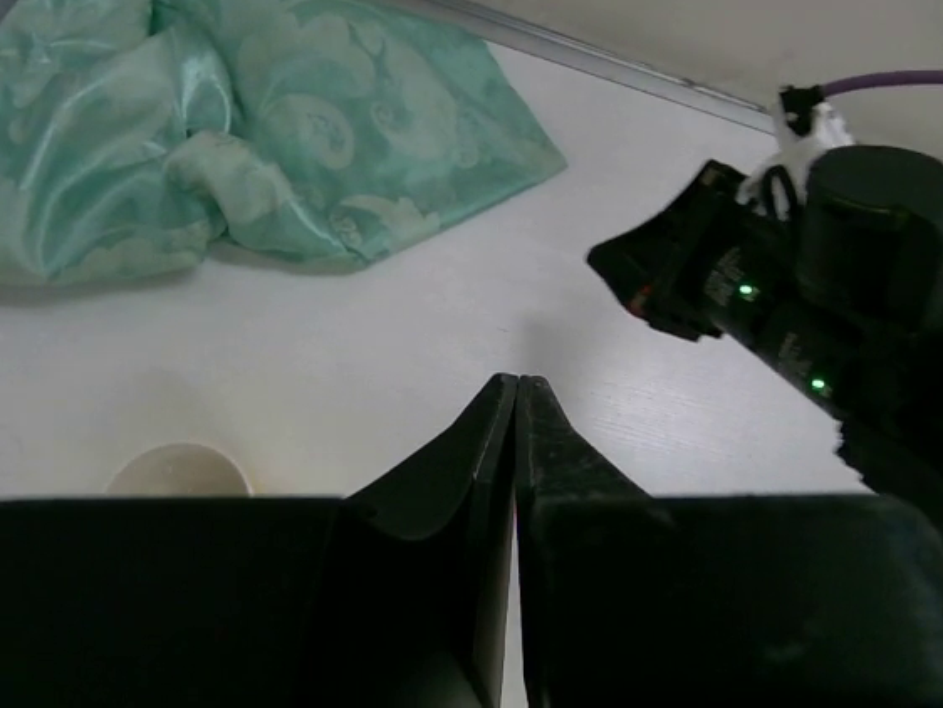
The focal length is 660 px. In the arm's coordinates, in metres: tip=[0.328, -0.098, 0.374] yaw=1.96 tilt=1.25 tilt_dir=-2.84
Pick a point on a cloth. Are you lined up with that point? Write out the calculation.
Cloth: at (185, 111)
Spot straight below the gripper: (408, 503)
Gap right in the image ≈ -0.182 m
Gap up in the image ≈ 0.267 m
Image right, in the arm's axes = (cos(yaw), sin(yaw)) = (cos(1.96), sin(1.96)) = (-0.379, 0.925)
Image up, in the arm's axes = (-sin(yaw), cos(yaw)) = (-0.925, -0.379)
Move = gap right * image right + gap up * image up = -0.182 * (-0.379, 0.925) + 0.267 * (-0.925, -0.379) = (-0.178, -0.270) m
Goal = tip + move = (0.328, -0.098) + (-0.178, -0.270) = (0.150, -0.368) m
Distance to move = sqrt((-0.178)^2 + (-0.270)^2) = 0.323 m
Lined up (within 0.02 m)? 0.323 >= 0.02, so no
